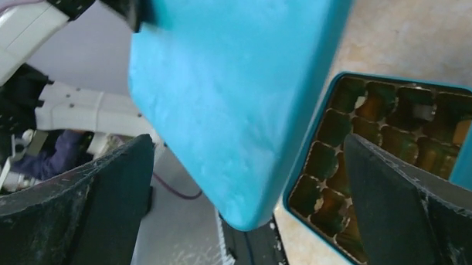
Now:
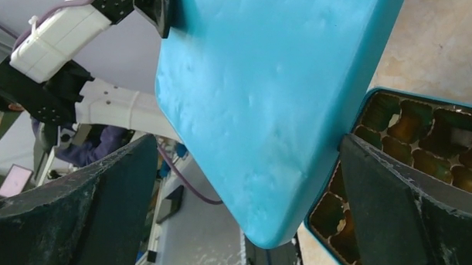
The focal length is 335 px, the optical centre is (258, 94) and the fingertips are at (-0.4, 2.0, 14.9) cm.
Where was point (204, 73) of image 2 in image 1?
[176, 65]
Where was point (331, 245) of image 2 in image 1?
[311, 222]
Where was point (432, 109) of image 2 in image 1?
[395, 88]
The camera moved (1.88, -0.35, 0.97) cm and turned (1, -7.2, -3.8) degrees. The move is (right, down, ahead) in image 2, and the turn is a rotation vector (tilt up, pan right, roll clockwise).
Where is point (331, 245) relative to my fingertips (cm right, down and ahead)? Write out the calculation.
Match in image 1: (311, 222)
Lens distortion: small
Without the rotation = (311, 222) rotated by (-1, 7.2, 3.8) degrees = (347, 237)
Parallax in x = 347 - 331 = 16 px
Pixels from centre = 347 - 258 = 89 px
Depth = (focal length × move right - pixels from centre × move ahead) / parallax = (335 × 1.88 - 89 × 0.97) / 16 = (629.8 - 86.33) / 16 = 543.47 / 16 = 34.0 cm
Right of the camera = (x - centre x) × depth / focal length = (331 - 258) × 34.0 / 335 = 7.4 cm
Down from the camera = (y - centre y) × depth / focal length = (245 - 94) × 34.0 / 335 = 15.3 cm
From the fingertips = (right, down, depth) - fingertips = (7.4, 15.3, 34.0) - (-0.4, 2.0, 14.9) = (7.8, 13.3, 19.1) cm
Between the fingers? no
